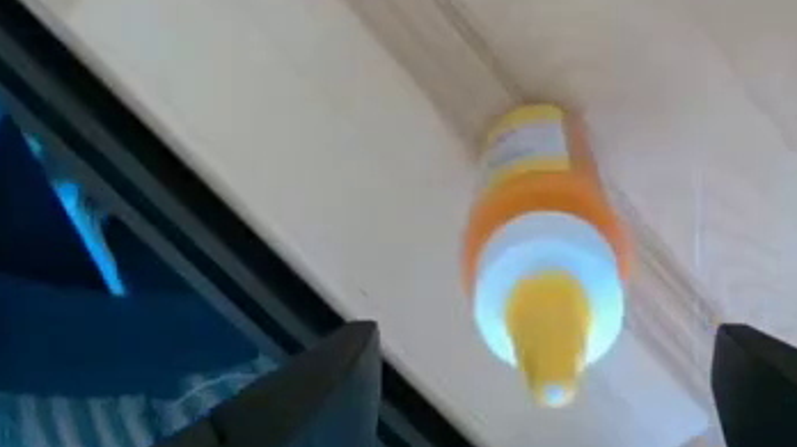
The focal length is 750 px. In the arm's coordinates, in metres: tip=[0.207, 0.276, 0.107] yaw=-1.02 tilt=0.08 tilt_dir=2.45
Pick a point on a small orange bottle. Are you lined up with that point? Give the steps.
Small orange bottle: at (537, 262)
Spot straight below the gripper: (554, 278)
Gap right in the picture ≈ -0.003 m
Gap up in the picture ≈ 0.002 m
Picture right, in the arm's axes = (cos(yaw), sin(yaw)) = (cos(-1.02), sin(-1.02)) = (0.523, -0.852)
Picture up, in the arm's axes = (-sin(yaw), cos(yaw)) = (0.852, 0.523)
Move = gap right × picture right + gap up × picture up = -0.003 × (0.523, -0.852) + 0.002 × (0.852, 0.523) = (0.000, 0.004) m
Goal = tip + move = (0.207, 0.276) + (0.000, 0.004) = (0.207, 0.280) m
Length of the move = √(0.000² + 0.004²) = 0.004 m
Lined up (within 0.02 m)? 0.004 < 0.02, so yes
